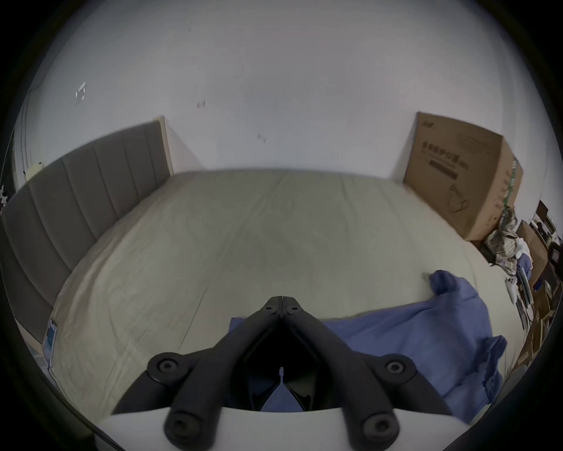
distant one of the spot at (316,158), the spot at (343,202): spot at (316,158)
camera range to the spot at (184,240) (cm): 39.0
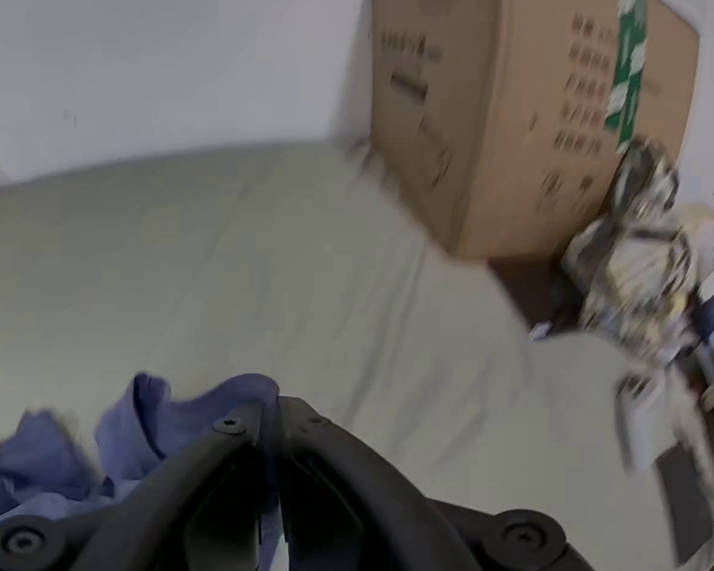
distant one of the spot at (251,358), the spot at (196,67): spot at (196,67)
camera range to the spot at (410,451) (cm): 31.6
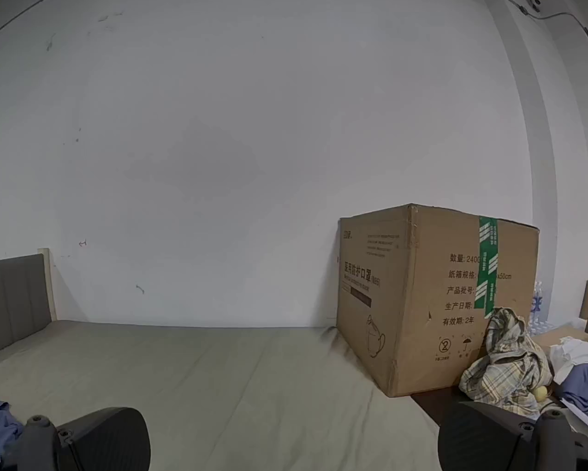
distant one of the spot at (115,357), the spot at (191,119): spot at (191,119)
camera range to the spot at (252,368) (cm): 71.9
